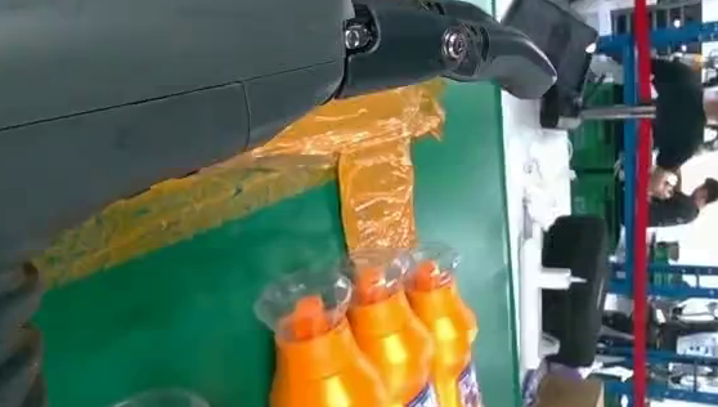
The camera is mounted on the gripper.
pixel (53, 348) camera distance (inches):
11.1
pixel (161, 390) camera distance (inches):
13.1
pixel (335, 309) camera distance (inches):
15.3
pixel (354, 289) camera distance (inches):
17.5
